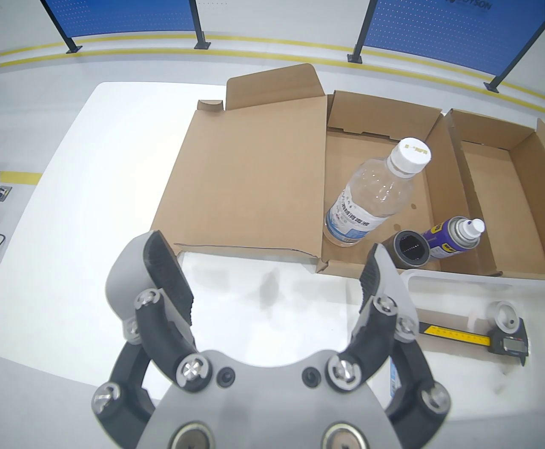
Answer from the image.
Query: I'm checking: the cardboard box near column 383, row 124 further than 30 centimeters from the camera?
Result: Yes
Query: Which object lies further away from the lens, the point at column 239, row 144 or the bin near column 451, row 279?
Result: point at column 239, row 144
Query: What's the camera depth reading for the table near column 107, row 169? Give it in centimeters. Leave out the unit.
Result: 37.6
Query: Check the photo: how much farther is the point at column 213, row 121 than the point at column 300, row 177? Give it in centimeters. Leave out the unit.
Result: 10.0
